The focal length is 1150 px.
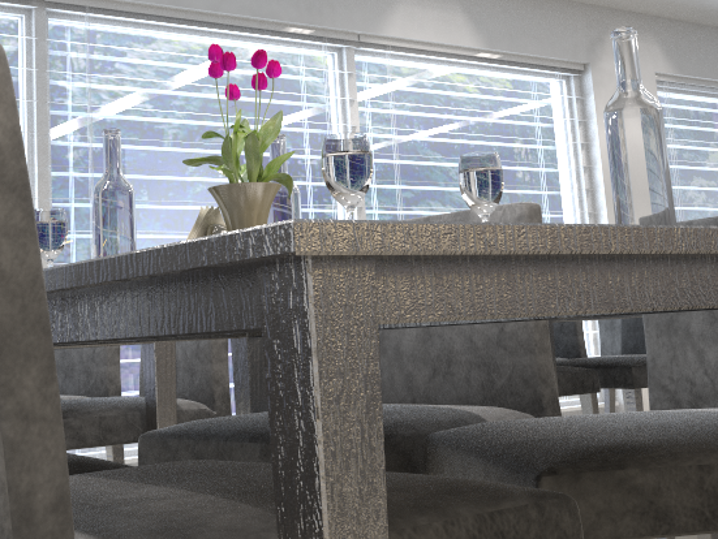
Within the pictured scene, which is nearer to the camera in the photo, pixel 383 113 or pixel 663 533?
pixel 663 533

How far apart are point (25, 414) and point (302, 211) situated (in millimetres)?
5154

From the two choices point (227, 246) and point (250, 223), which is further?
point (250, 223)

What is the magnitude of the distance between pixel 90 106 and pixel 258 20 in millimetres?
989

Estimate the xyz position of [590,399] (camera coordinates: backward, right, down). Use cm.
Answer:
(-325, 62, 34)

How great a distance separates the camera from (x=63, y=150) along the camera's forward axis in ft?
16.3

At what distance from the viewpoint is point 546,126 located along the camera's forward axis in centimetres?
699

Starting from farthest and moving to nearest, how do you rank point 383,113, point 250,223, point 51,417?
1. point 383,113
2. point 250,223
3. point 51,417

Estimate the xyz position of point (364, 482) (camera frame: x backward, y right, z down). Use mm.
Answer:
(-678, 2, 120)

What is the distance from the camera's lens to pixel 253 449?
157 centimetres

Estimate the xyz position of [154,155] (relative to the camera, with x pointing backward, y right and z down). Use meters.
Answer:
(-5.27, -0.95, -0.52)

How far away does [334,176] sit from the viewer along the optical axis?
3.83 feet

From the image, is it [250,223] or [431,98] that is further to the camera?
[431,98]

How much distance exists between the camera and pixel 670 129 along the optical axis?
776cm

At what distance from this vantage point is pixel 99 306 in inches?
36.0

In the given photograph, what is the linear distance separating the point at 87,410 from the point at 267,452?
2.89 ft

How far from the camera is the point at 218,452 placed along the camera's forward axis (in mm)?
1620

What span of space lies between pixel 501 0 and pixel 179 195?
2.42m

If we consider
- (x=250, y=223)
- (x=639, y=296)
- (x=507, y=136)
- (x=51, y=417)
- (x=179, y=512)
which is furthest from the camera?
(x=507, y=136)

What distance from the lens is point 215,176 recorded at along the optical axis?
5.47 m

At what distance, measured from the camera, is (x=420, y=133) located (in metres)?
6.34

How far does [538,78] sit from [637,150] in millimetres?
6106

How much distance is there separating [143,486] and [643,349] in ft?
10.3
